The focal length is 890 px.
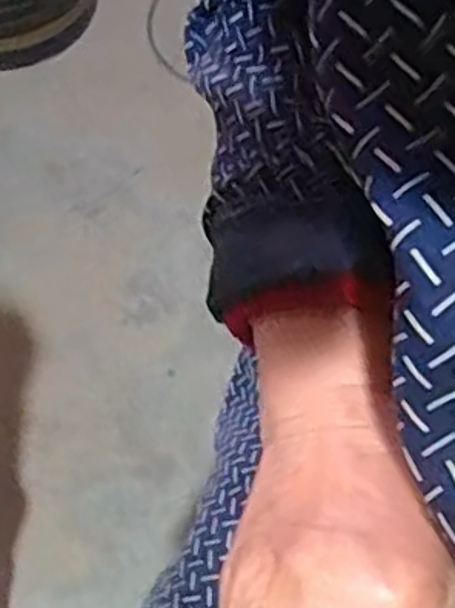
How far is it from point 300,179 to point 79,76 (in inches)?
41.75

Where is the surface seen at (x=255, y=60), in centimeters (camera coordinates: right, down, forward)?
(1.2, -10.1, 36.4)

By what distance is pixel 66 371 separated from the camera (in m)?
1.072

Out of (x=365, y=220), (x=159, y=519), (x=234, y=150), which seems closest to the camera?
(x=365, y=220)

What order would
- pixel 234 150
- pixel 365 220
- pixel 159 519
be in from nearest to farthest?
pixel 365 220 < pixel 234 150 < pixel 159 519

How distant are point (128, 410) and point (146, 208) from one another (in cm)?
30.9

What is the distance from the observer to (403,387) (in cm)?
21.4

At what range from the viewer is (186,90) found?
1.357 metres

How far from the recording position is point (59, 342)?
109.2 cm

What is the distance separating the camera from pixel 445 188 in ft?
0.664

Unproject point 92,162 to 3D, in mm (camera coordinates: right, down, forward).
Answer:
(-189, -199, 1231)

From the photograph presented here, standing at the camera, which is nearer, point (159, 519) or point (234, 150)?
point (234, 150)

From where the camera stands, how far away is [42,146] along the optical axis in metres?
1.206

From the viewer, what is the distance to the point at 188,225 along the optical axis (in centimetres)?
119.2

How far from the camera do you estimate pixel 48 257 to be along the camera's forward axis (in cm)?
115.4

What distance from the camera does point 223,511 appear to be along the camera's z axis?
0.440m

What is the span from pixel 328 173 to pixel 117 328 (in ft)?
2.634

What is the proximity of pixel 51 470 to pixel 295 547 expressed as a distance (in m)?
0.783

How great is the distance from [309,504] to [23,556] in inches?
29.97

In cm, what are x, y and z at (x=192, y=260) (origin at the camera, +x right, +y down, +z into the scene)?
(-4.5, -5.7, 114.7)

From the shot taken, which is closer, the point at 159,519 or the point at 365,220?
the point at 365,220

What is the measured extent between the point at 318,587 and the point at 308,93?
0.595ft
